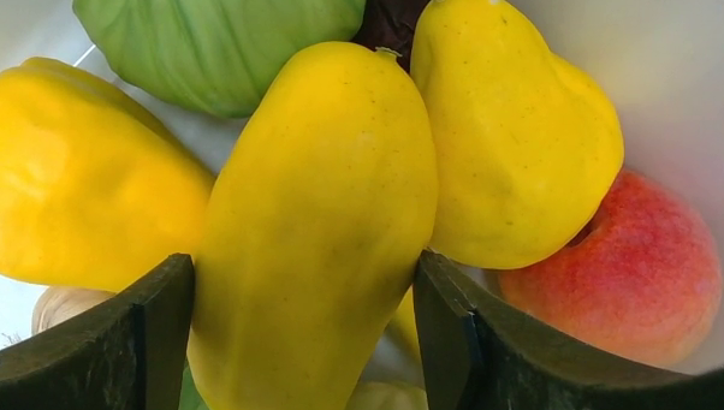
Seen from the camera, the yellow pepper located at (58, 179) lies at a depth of 5.7 in.
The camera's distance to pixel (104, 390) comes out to 3.2 in.
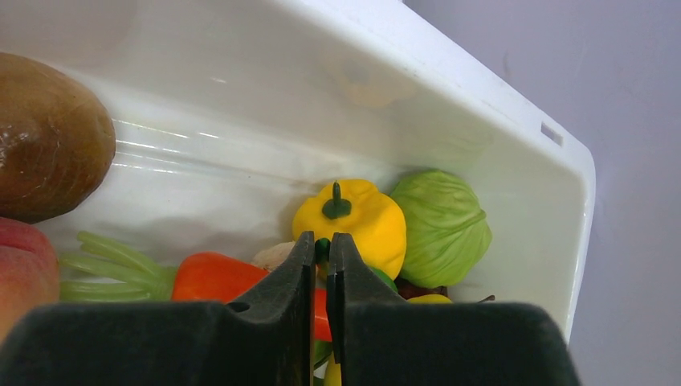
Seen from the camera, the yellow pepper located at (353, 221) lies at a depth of 9.1 in.
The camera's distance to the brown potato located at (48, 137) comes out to 5.8 in.
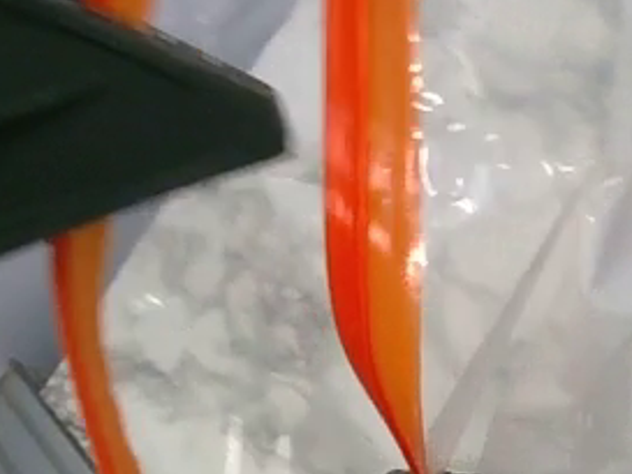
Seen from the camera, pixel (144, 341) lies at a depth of 25.4 in.
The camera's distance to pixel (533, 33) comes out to 20.9 in.
